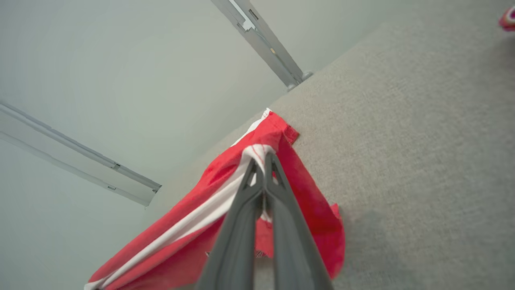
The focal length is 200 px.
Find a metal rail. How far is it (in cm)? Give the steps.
Location: (261, 40)
Edge pixels: (251, 46), (270, 29)
Span in pixels = sqrt((270 - 251)^2 + (46 - 29)^2) = 25 px
True span ≈ 7.5 cm
Depth = focal length * true span / span in pixels = 200 * 7.5 / 25 = 60.0 cm
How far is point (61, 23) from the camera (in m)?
0.565
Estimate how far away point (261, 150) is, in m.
0.104
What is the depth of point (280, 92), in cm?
73.0
